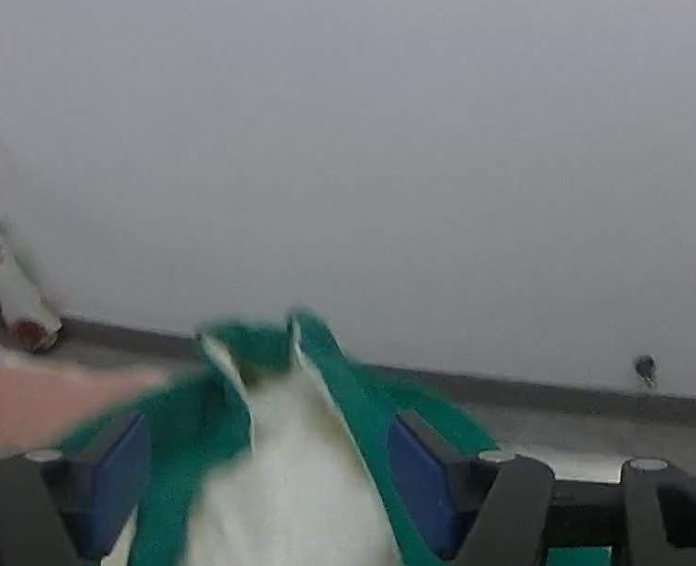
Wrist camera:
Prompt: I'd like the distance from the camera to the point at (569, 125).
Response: 1.146 m

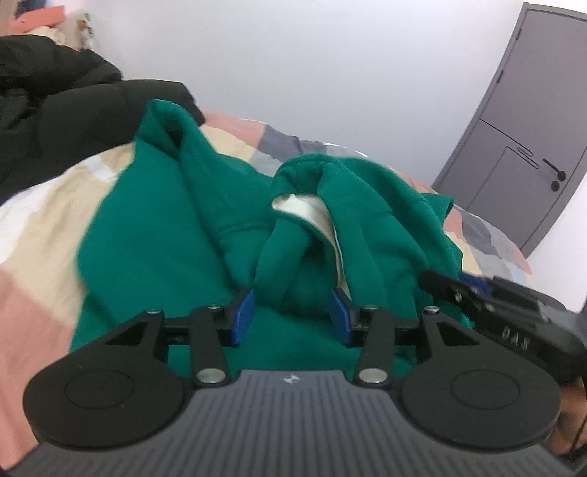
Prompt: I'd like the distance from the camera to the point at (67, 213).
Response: 0.227 m

